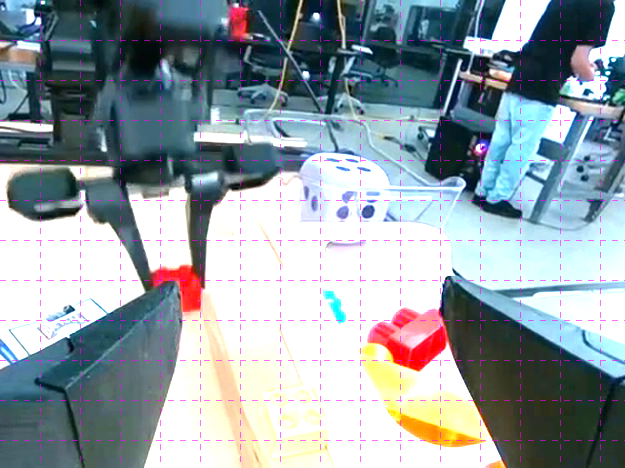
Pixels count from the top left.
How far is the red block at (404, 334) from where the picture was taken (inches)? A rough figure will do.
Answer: 12 in.
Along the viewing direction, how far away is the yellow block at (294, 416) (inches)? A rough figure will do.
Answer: 9 in.
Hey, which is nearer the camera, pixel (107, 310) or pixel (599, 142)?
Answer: Pixel (107, 310).
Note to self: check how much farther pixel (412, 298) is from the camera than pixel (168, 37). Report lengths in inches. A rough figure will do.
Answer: 6 in.
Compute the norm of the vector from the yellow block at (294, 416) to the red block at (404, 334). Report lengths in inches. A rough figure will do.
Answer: 4 in.
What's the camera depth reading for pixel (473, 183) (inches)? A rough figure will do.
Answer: 129 in.
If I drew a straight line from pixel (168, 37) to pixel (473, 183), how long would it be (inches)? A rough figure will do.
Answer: 131 in.
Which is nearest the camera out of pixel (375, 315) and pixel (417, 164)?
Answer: Pixel (375, 315).
